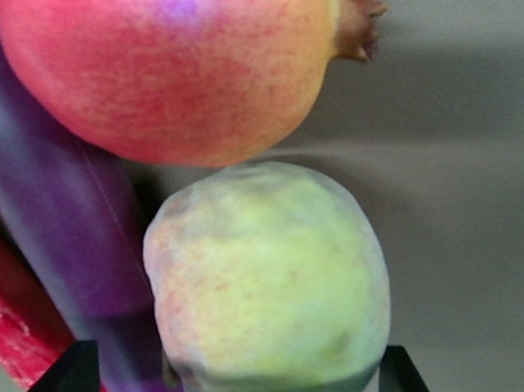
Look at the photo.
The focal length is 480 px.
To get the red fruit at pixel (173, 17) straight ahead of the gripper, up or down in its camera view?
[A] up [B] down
A
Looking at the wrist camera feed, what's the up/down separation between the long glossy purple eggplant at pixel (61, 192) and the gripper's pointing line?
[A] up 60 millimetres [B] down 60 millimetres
A
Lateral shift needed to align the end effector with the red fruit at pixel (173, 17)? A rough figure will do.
left 7 millimetres
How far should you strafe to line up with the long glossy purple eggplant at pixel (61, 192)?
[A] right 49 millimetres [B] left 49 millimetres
B
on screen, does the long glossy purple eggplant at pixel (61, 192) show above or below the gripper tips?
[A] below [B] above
B
